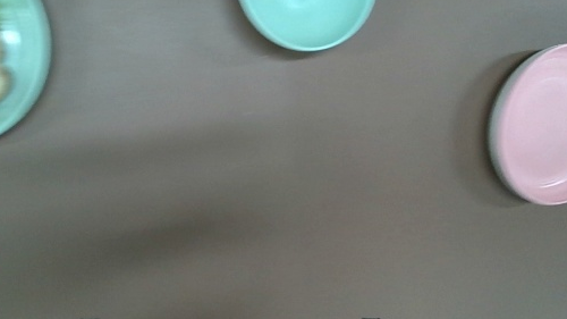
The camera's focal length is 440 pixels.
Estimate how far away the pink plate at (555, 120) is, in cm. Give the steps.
Physical size ~ 19.7 cm
Edge pixels: (554, 47), (554, 203)
Apparent size = 203 - 47 = 156 px
Depth = focal length * physical size / apparent size = 440 * 19.7 / 156 = 55.6 cm
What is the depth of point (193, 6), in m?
0.436
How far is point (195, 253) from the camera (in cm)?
48.1
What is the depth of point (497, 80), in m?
0.530
